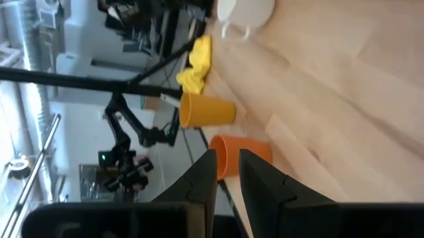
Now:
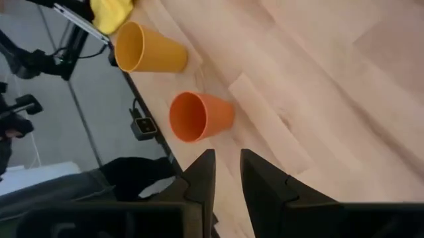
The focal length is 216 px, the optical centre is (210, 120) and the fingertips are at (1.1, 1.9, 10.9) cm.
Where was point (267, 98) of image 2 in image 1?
[295, 133]
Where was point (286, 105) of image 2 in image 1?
[312, 136]
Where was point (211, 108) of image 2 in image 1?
[234, 146]
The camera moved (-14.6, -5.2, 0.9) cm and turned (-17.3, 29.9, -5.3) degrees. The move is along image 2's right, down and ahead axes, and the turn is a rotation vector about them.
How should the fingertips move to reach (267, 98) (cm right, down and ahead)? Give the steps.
In image 1: (295, 133)
Lens distortion: small
With the camera's turn undone = (295, 133) rotated by (17.3, -29.9, 5.3) degrees = (180, 69)
Disparity in x = 180 - 267 = -87 px
Pixels from centre = 180 - 210 = -30 px
Depth = (focal length * move right - pixels from centre * move ahead) / disparity = (216 * (-14.6) - (-30) * 0.9) / (-87) = (-3153.6 - (-27)) / (-87) = -3126.6 / (-87) = 35.9 cm
Right of the camera = (x - centre x) * depth / focal length = (267 - 210) * 35.9 / 216 = 9.5 cm
Down from the camera = (y - centre y) * depth / focal length = (98 - 120) * 35.9 / 216 = -3.7 cm
From the fingertips = (right, down, depth) - fingertips = (9.5, -3.7, 35.9) - (1.1, 1.9, 10.9) = (8.4, -5.6, 25.0) cm
Between the fingers? no
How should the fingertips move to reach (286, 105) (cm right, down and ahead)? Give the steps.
In image 1: (312, 136)
Lens distortion: small
With the camera's turn undone = (312, 136) rotated by (17.3, -29.9, 5.3) degrees = (194, 74)
Disparity in x = 194 - 286 = -92 px
Pixels from centre = 194 - 210 = -16 px
Depth = (focal length * move right - pixels from centre * move ahead) / disparity = (216 * (-14.6) - (-16) * 0.9) / (-92) = (-3153.6 - (-14.4)) / (-92) = -3139.2 / (-92) = 34.1 cm
Right of the camera = (x - centre x) * depth / focal length = (286 - 210) * 34.1 / 216 = 12.0 cm
Down from the camera = (y - centre y) * depth / focal length = (105 - 120) * 34.1 / 216 = -2.4 cm
From the fingertips = (right, down, depth) - fingertips = (12.0, -2.4, 34.1) - (1.1, 1.9, 10.9) = (10.9, -4.3, 23.2) cm
Between the fingers? no
